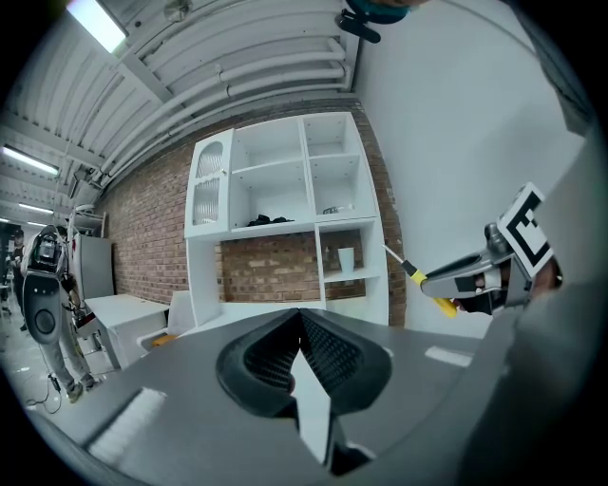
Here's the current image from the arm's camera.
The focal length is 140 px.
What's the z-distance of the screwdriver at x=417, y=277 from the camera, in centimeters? It's roughly 17.7cm from the lens.
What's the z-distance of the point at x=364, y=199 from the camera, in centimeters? It's roughly 68.9cm from the lens.
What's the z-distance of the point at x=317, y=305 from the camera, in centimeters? It's roughly 80.6cm from the lens.
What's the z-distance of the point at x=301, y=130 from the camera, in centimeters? It's roughly 67.3cm from the lens.
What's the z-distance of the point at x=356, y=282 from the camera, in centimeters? It's roughly 89.0cm from the lens.
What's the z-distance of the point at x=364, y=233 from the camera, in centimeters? It's roughly 76.0cm from the lens.
